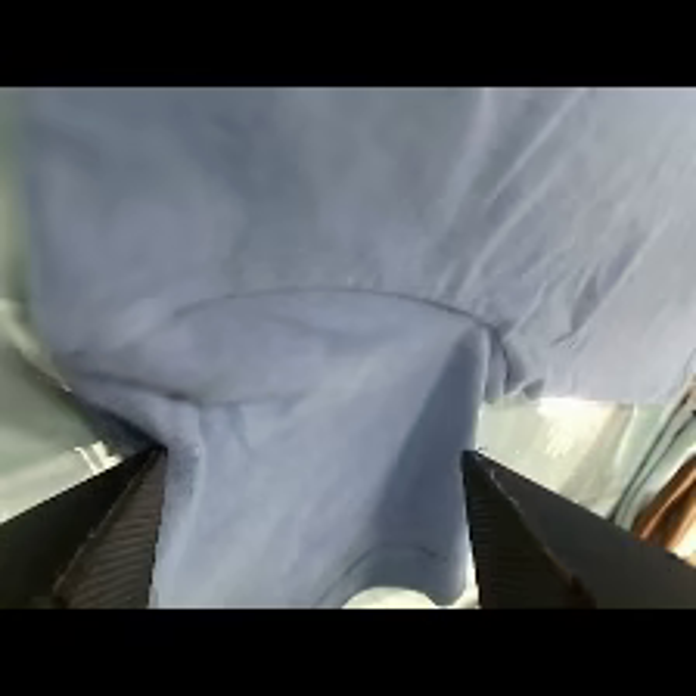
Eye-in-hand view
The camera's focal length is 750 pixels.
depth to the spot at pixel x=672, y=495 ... 28.4 in.
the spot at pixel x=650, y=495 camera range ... 29.1 in.
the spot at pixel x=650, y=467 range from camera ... 29.0 in.
